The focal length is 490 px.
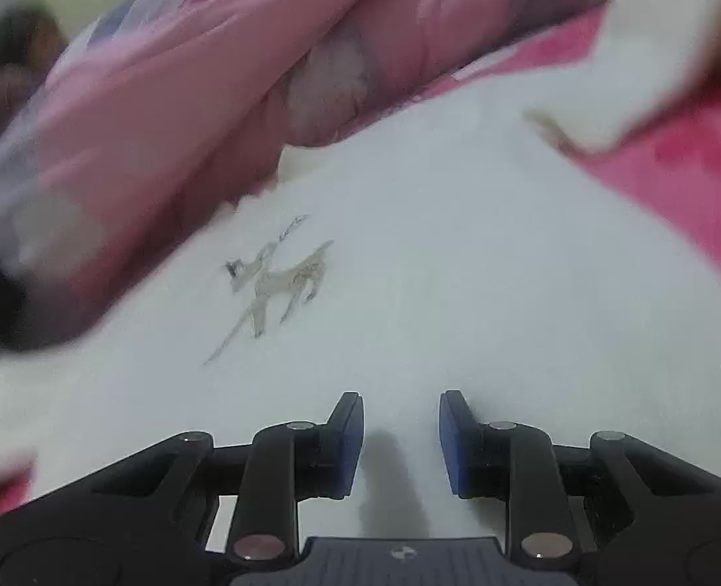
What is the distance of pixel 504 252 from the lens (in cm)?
23.4

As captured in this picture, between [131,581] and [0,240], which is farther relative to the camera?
[0,240]

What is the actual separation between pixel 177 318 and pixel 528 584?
407 millimetres

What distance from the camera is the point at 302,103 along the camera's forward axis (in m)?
0.587

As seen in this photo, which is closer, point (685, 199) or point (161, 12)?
point (685, 199)

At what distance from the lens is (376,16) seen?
1.798ft

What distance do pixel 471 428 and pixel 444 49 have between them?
1.916ft

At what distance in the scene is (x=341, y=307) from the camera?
28.0 cm

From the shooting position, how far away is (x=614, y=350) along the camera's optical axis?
15.7 centimetres

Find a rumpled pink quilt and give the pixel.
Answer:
(290,33)

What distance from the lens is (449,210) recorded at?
0.294m

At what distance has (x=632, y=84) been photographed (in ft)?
0.906

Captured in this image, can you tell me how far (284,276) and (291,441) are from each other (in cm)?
27.0

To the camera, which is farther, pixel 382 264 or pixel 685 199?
pixel 382 264

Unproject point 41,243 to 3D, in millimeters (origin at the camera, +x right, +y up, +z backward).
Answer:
(-406, 60, -533)

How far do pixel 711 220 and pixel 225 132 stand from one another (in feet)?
1.746

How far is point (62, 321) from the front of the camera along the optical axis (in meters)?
0.626

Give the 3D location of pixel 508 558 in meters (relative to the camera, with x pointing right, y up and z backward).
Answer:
(0.018, -0.035, -0.056)
